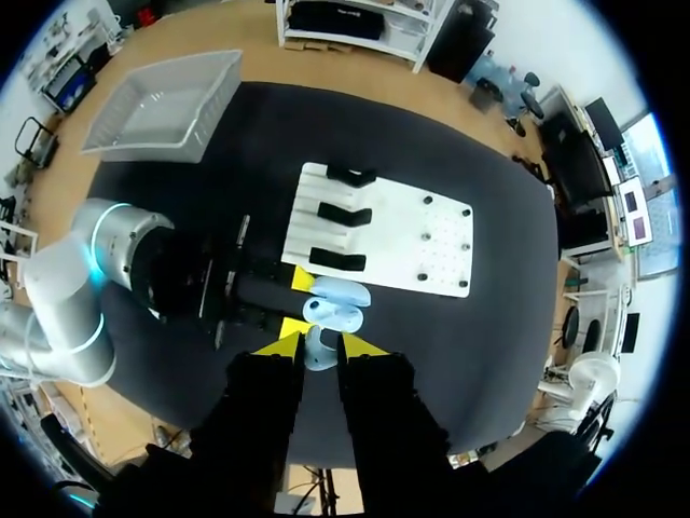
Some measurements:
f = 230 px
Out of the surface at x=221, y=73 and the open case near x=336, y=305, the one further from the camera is the surface at x=221, y=73.
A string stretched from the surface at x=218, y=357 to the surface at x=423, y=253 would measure 337 millimeters.
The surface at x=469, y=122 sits 1327 millimeters from the camera.
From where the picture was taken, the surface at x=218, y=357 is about 273 millimeters away.
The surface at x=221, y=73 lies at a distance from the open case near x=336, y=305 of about 389 millimeters.
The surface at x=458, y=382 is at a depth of 301 millimeters.
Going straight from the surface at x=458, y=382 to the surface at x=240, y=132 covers 568 millimeters.
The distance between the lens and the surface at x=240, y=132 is 327 millimeters.
